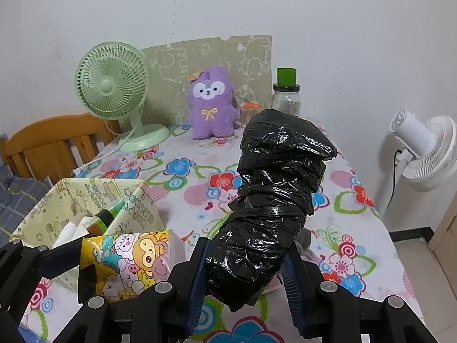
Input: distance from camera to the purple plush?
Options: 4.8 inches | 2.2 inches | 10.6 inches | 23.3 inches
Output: 23.3 inches
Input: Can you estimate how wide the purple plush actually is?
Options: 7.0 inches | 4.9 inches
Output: 4.9 inches
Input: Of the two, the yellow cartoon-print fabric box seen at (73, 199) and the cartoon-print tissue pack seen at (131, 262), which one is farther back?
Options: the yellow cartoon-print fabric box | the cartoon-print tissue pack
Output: the yellow cartoon-print fabric box
